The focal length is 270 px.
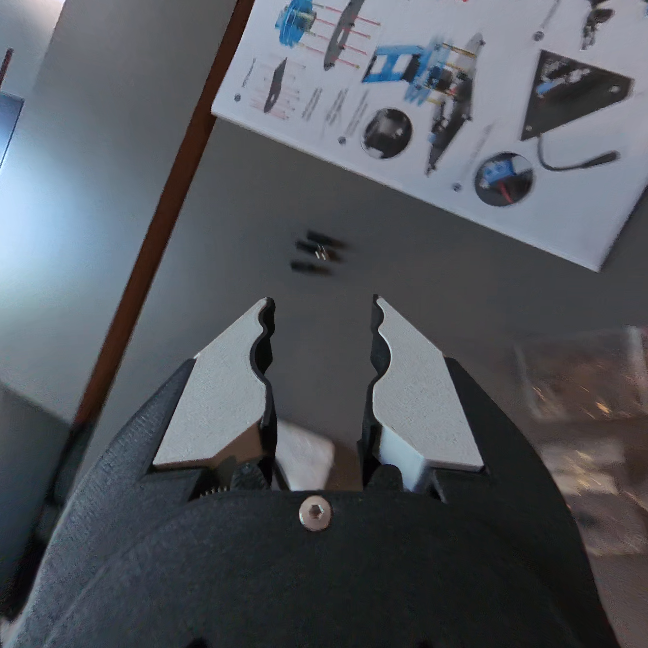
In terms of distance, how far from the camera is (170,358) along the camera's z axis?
0.680 feet

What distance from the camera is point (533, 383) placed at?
16.7 centimetres

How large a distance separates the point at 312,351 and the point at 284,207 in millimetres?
106

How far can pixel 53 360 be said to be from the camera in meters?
0.224

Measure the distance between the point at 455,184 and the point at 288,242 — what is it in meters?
0.118

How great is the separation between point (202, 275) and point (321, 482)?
16.7cm

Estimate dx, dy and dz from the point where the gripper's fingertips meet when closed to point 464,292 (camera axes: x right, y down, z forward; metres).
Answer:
(0.092, -0.006, 0.023)

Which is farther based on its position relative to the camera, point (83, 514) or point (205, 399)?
point (205, 399)

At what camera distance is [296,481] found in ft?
0.576

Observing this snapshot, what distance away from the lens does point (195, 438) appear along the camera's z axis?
0.221ft

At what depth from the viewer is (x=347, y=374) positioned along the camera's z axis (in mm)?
186

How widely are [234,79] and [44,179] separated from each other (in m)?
0.183

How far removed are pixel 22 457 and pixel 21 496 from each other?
1.26 inches

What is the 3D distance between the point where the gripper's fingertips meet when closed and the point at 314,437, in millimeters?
93

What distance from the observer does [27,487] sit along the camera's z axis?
224mm

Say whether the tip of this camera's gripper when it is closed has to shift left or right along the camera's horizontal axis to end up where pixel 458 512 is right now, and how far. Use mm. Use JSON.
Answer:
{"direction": "right", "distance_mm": 25}

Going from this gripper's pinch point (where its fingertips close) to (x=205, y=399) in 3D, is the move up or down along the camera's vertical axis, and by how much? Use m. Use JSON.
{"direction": "down", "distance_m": 0.036}

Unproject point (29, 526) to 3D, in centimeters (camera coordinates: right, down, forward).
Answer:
(-24.1, 16.6, 22.2)

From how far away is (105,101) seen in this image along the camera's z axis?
22.4 cm

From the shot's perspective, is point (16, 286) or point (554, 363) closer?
point (554, 363)

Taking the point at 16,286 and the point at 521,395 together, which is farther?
the point at 16,286

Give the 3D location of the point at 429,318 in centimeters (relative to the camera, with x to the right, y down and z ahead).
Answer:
(7.0, -0.4, 17.9)

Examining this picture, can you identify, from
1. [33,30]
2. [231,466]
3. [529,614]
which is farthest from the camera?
[33,30]

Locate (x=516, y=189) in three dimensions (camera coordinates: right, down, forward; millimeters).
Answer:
(122, -85, 171)

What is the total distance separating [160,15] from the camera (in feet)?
0.715

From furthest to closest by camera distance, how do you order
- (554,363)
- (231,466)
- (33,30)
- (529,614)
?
(33,30) > (554,363) > (231,466) > (529,614)
